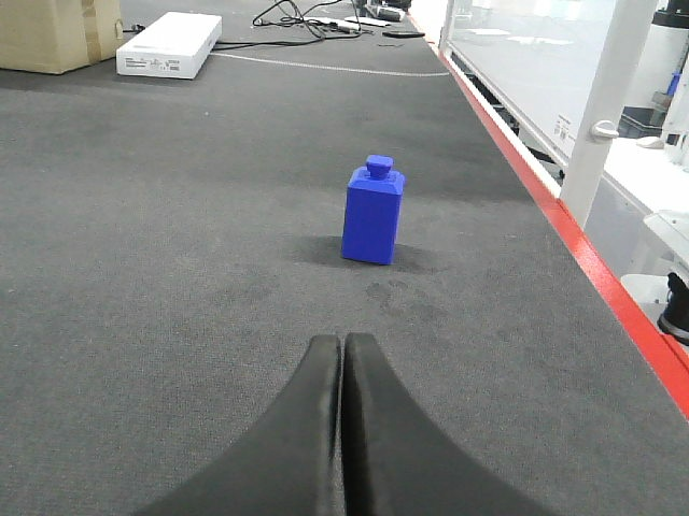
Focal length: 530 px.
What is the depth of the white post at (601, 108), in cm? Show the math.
Actual span ≈ 3.8 cm
Edge pixels: (586, 104), (620, 114)
Apparent span = √((620 − 586)² + (114 − 104)²) = 35 px
Distance = focal length × actual span / apparent span = 530 × 3.8 / 35 = 57.5 cm
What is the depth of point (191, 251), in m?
0.472
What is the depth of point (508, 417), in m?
0.329
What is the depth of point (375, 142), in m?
0.801
